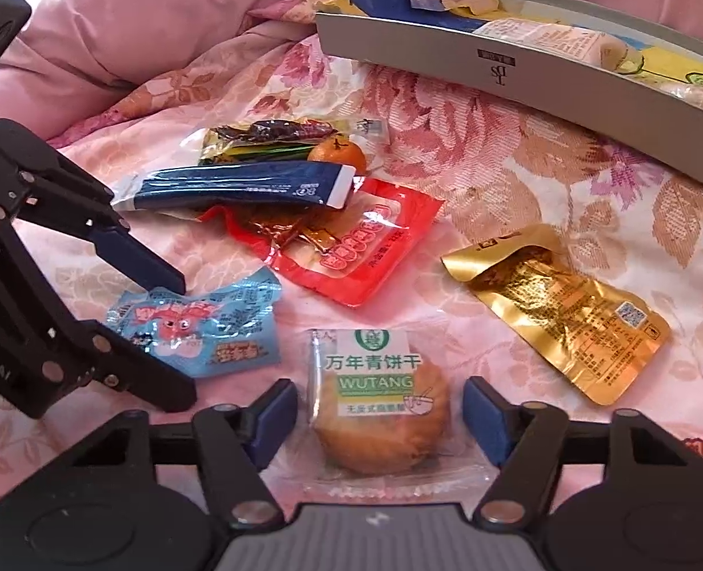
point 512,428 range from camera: 9.3 centimetres.
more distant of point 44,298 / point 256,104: Point 256,104.
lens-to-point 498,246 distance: 19.4 centimetres.
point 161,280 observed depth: 20.1 centimetres.
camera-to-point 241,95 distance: 37.8 centimetres.
